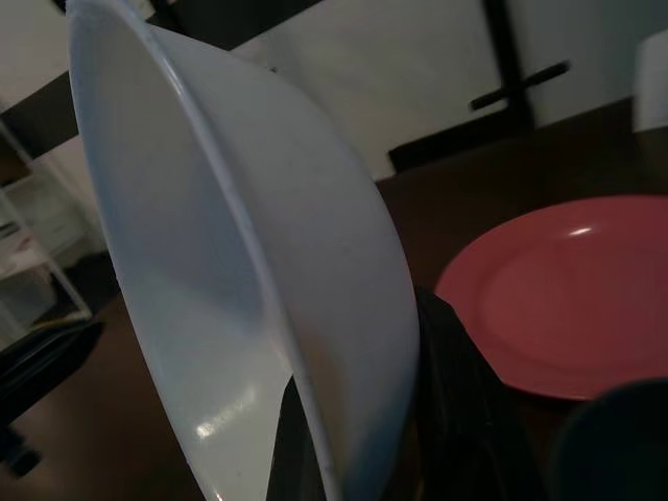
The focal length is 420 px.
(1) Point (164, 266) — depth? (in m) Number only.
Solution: 0.18
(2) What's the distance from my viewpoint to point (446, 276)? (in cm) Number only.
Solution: 38
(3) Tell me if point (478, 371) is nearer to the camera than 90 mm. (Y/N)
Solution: Y
